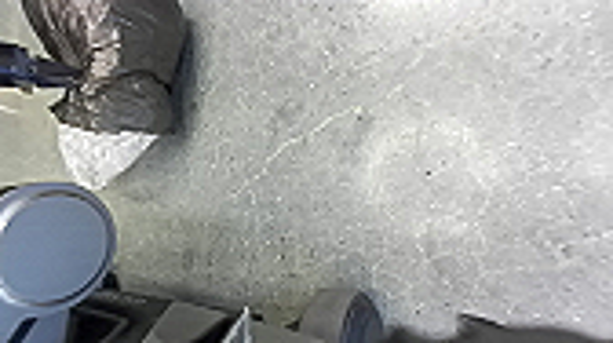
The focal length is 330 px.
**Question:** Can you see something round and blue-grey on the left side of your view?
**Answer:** Yes

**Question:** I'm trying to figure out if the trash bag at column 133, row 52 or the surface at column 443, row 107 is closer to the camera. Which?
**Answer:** The surface at column 443, row 107.

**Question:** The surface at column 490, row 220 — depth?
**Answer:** 37.2 cm.

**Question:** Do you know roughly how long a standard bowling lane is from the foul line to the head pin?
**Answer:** About 60 feet (18 metres)

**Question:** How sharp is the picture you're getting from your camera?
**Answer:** It's blurry and low in detail.

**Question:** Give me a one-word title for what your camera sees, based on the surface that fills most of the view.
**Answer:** Floor

